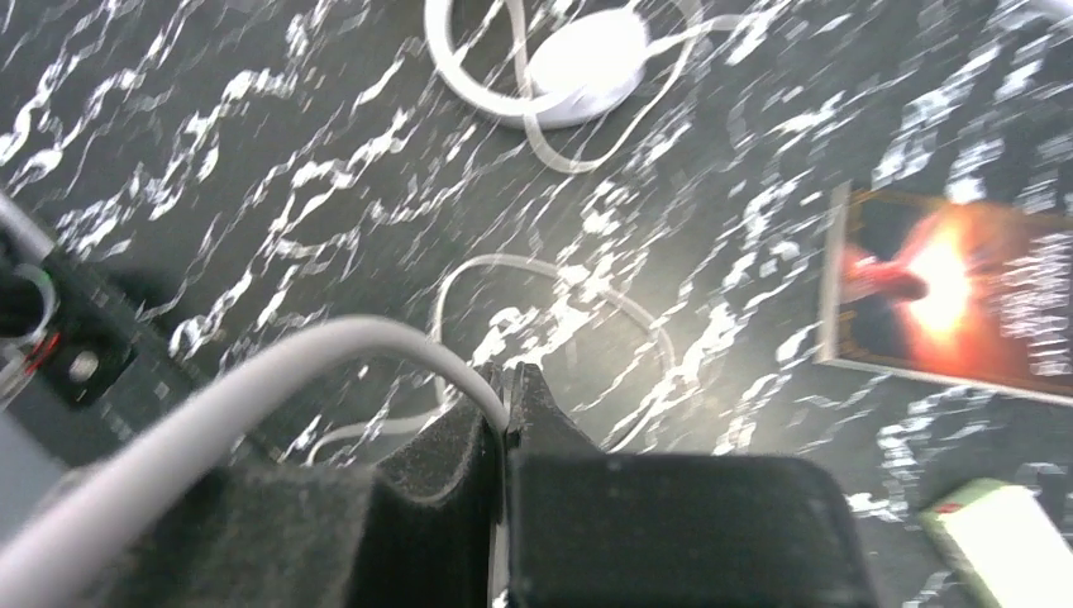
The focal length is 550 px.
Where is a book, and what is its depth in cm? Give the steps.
Position in the image: (944, 290)
Opposite edges: (942, 382), (963, 205)
Apparent size = √((963 − 942)² + (382 − 205)²) = 178 px
Actual size ≈ 14.3 cm
Depth = focal length × actual size ÷ apparent size = 550 × 14.3 ÷ 178 = 44.2 cm
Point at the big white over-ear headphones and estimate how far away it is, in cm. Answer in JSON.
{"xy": [582, 75], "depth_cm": 39.7}
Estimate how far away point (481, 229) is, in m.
0.457
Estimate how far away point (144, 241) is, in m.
0.475
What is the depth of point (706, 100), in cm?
45.8
